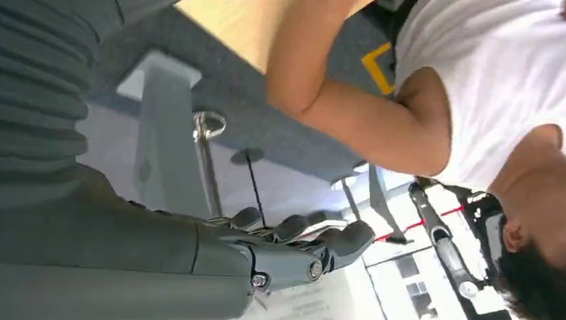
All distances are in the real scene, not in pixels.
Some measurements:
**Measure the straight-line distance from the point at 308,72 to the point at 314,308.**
Around 449.5 centimeters.

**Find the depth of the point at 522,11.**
Around 48.8 centimeters.

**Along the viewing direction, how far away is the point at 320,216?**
Around 452.0 centimeters.

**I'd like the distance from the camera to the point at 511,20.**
Around 48.3 centimeters.

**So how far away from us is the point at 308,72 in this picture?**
Around 44.7 centimeters.

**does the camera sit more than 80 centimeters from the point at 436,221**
Yes.

